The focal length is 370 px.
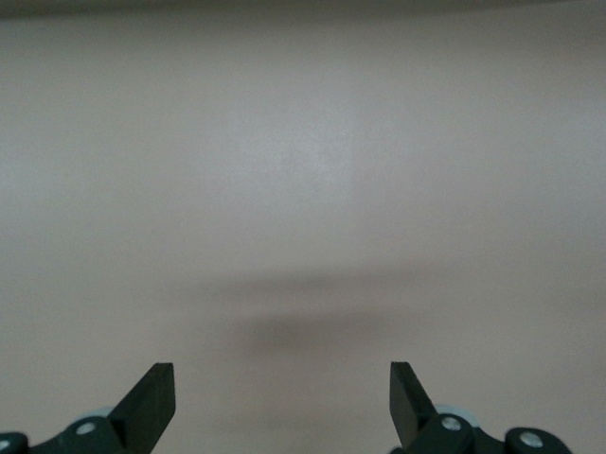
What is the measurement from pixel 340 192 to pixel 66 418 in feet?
1.91

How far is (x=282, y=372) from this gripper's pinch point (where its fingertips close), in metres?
0.46

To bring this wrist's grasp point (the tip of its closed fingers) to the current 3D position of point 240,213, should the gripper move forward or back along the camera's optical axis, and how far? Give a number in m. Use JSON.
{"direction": "forward", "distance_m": 0.410}

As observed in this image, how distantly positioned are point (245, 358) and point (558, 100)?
632 millimetres

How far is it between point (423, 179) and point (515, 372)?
1.140 ft

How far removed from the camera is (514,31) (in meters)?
0.55

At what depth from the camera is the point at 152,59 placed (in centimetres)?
55.7

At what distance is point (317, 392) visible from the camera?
1.950 feet

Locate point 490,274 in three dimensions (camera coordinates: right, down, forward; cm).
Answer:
(29.3, 6.9, 57.8)

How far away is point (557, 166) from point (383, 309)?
35.0cm

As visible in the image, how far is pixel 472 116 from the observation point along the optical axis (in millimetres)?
560

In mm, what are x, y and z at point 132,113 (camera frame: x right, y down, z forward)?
(-269, -181, 564)

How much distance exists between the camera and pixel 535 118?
559 mm

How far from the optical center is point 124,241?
579 millimetres

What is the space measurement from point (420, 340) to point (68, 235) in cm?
58.7

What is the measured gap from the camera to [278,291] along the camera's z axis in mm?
583

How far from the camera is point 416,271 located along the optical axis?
578mm

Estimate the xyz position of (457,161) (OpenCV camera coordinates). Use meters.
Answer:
(0.235, -0.108, 0.565)

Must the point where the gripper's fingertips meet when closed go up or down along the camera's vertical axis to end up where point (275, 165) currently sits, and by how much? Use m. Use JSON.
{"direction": "up", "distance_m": 0.163}

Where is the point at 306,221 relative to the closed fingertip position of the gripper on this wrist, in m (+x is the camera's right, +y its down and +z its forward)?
(0.011, -0.077, 0.410)

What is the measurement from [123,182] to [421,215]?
1.540ft

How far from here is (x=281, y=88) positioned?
559 mm
